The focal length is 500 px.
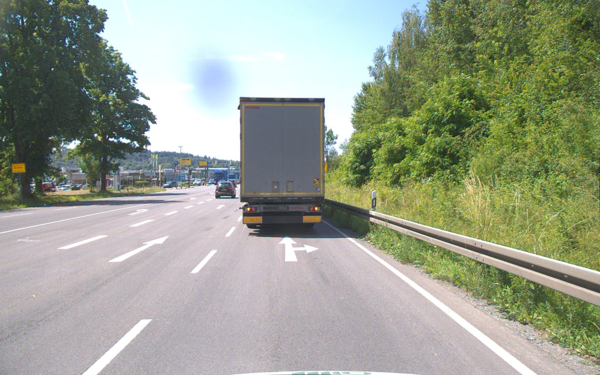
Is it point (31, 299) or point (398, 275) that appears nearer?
point (31, 299)

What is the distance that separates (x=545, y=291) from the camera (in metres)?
5.76

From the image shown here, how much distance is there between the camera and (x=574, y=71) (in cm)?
1533

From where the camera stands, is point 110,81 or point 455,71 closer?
point 455,71

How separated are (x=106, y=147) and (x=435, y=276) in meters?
57.8

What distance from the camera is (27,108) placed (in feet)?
119

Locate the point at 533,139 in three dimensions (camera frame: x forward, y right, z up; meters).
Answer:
(16.01, 7.26, 1.36)

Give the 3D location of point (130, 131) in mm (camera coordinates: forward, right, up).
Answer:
(63112, -21878, 6319)

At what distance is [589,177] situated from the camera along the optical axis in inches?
467

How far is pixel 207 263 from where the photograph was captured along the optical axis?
32.3 feet

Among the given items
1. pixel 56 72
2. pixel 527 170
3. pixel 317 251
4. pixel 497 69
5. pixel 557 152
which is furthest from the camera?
pixel 56 72

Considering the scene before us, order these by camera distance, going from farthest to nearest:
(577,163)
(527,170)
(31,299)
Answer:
(527,170) > (577,163) > (31,299)

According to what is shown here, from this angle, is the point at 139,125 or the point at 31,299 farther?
the point at 139,125

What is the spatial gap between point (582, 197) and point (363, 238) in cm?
559

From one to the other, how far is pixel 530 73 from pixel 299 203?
10.8 meters

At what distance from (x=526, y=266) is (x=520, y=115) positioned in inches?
563

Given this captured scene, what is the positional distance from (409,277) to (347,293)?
1.67m

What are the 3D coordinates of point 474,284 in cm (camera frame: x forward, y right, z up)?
(716, 240, -136)

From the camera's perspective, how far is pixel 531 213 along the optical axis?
38.5 feet

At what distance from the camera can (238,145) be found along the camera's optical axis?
1516 centimetres

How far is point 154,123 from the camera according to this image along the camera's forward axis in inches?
2495

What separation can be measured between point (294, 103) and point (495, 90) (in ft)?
46.1

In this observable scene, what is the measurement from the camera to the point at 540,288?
582 cm
